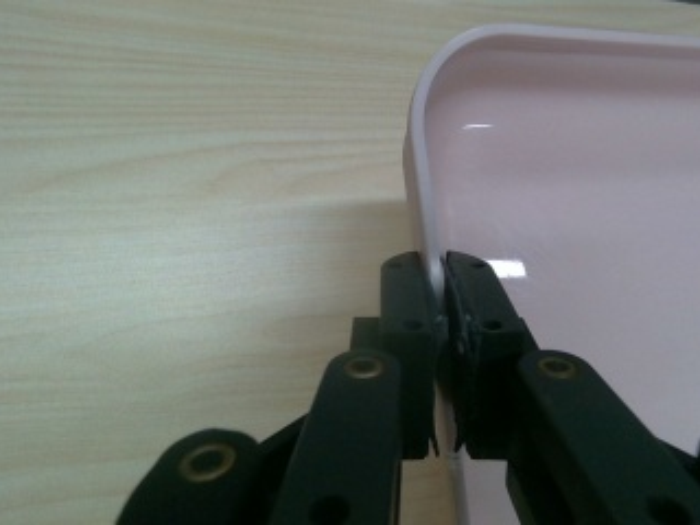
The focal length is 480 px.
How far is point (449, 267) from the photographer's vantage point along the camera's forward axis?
10.6cm

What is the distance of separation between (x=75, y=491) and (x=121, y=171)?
0.12 meters

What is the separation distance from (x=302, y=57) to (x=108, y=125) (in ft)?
0.28

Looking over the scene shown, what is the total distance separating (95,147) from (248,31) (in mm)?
81

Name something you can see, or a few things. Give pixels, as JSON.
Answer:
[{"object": "open pink lid", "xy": [646, 219]}]

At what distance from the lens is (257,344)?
0.659 ft

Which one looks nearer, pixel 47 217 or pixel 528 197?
pixel 528 197

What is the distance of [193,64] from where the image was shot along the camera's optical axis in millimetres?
207

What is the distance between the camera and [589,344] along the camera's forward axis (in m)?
0.17

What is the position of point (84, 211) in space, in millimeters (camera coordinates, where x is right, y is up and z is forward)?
(-104, 20, 194)

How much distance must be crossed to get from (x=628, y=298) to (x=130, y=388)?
0.19 meters

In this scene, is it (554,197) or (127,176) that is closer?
(554,197)

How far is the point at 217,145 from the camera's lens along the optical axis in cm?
20.6

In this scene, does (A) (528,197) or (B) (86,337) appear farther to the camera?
(B) (86,337)

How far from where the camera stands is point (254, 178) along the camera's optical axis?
20.7cm

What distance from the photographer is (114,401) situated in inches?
7.47

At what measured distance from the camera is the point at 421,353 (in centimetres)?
7.9

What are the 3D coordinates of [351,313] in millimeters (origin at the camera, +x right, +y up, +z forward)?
(1, -23, 209)
